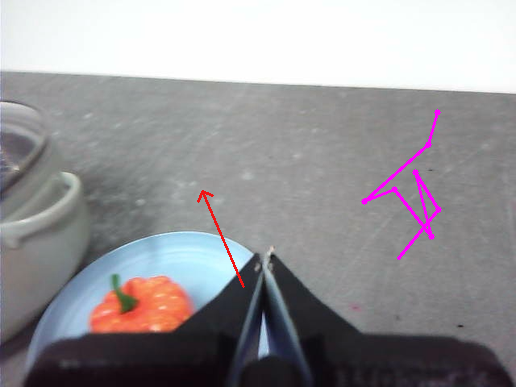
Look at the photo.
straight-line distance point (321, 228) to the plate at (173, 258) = 7 inches.
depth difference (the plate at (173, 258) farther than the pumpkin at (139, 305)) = 4 inches.
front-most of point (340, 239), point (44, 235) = Point (44, 235).
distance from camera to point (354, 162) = 20 inches.
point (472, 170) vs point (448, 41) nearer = Point (472, 170).
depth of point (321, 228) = 16 inches.
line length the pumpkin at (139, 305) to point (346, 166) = 13 inches.
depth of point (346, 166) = 20 inches.
